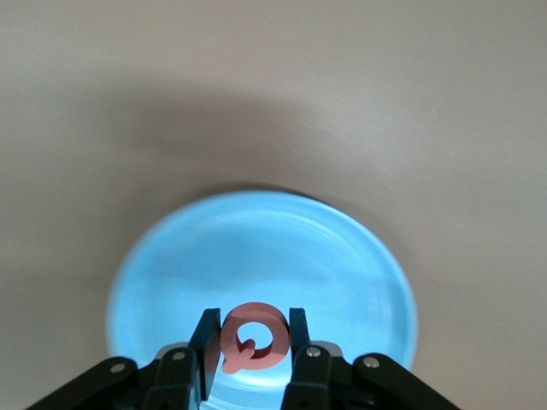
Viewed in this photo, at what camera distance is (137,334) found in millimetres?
220

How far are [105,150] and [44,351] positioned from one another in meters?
0.161

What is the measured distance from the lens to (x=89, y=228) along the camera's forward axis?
223 mm

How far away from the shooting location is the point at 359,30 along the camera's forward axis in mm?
195

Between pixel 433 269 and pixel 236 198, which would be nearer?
pixel 236 198

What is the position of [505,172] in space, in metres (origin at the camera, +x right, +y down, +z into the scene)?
(0.149, -0.022, 0.212)

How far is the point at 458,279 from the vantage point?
0.751 ft

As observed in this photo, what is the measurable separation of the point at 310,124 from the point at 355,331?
5.67 inches

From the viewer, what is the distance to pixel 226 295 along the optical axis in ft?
0.741

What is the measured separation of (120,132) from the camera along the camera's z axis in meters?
0.209

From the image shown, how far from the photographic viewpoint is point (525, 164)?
21.1 cm

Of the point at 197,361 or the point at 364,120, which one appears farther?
the point at 364,120

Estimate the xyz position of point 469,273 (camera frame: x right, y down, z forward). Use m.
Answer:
(0.135, 0.047, 0.228)

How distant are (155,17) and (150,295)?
0.173 m

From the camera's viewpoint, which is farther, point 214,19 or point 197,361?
point 214,19

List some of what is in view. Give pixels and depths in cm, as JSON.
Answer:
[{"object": "blue plate", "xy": [256, 266], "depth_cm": 22.1}]

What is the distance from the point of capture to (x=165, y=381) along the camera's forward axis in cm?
10.0
